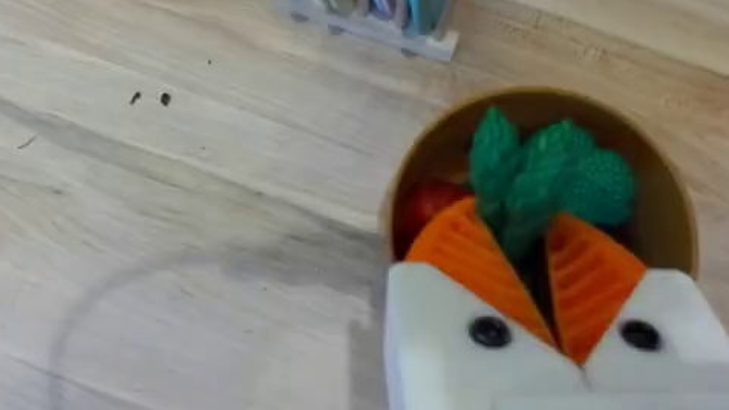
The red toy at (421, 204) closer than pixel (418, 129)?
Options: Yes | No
Yes
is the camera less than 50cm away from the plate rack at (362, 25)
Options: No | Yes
Yes
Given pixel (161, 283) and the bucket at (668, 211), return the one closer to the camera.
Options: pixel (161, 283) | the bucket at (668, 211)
the bucket at (668, 211)
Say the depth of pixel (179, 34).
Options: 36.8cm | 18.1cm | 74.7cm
36.8cm
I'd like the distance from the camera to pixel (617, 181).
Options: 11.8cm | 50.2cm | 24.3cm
24.3cm
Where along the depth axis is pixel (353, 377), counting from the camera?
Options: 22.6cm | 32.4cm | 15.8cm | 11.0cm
32.4cm
